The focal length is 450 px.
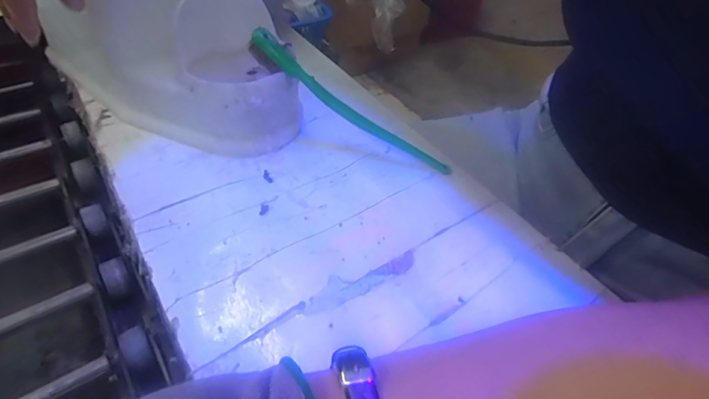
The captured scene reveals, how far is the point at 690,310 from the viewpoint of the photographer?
196mm

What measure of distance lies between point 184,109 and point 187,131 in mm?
18

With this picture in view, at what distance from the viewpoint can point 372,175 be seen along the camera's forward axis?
1.098 feet

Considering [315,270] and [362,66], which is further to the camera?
[362,66]

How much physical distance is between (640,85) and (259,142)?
1.081 feet

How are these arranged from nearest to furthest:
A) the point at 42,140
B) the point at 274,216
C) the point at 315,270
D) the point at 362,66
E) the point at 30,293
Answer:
the point at 315,270 → the point at 274,216 → the point at 42,140 → the point at 30,293 → the point at 362,66

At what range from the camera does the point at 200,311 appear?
9.51 inches

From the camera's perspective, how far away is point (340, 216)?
302 millimetres

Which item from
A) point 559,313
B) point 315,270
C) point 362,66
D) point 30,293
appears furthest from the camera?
point 362,66

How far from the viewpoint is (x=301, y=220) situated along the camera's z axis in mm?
298

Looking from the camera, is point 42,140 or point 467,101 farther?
point 467,101

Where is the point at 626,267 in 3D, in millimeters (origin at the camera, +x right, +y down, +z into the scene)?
(215, 53, 354)

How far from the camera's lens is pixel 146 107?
33.5cm

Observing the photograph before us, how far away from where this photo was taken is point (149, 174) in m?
0.317

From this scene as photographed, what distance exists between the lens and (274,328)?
0.238 meters

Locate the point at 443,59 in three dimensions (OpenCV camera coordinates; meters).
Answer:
(0.442, -0.692, 2.220)

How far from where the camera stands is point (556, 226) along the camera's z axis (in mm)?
398

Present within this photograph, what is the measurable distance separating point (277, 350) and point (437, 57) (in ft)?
7.177

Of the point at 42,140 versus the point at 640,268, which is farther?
the point at 42,140

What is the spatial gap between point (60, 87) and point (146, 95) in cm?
15.7

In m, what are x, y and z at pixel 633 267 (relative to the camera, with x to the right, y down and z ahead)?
(0.218, 0.053, 0.350)

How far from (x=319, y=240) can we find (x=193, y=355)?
9.9 centimetres

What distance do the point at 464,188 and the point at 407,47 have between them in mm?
2026
